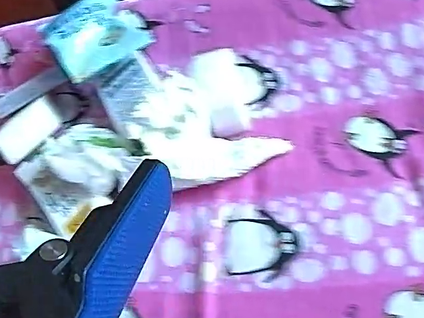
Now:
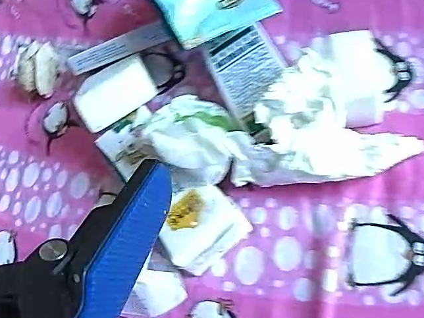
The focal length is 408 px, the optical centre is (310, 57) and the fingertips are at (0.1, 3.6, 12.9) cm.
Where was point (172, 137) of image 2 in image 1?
[65, 159]
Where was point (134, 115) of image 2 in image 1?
[43, 146]
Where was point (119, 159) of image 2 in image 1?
[32, 185]
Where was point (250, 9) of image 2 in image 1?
[129, 43]
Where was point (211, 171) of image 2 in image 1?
[96, 183]
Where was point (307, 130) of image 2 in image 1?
[176, 141]
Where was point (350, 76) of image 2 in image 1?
[212, 90]
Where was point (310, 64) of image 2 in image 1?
[175, 84]
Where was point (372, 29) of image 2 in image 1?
[237, 46]
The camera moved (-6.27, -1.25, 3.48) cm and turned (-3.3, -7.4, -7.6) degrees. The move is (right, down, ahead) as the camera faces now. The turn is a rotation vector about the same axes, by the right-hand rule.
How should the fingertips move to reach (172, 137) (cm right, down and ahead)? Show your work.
Same point in image 1: (65, 159)
Lens distortion: too large to triangulate
Depth ≈ 22.6 cm
Right of the camera ≈ -8.0 cm
Down from the camera ≈ 4.7 cm
Offset = (right, down, depth) - fingertips = (-8.0, 4.7, 22.6) - (0.1, 3.6, 12.9) = (-8.1, 1.1, 9.7) cm
Between the fingers? no
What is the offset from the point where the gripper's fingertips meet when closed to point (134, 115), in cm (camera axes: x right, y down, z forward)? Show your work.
Same point in image 1: (43, 146)
Lens distortion: too large to triangulate
Depth ≈ 27.5 cm
Right of the camera ≈ -12.8 cm
Down from the camera ≈ 4.2 cm
Offset = (right, down, depth) - fingertips = (-12.8, 4.2, 27.5) - (0.1, 3.6, 12.9) = (-12.9, 0.6, 14.6) cm
Between the fingers? no
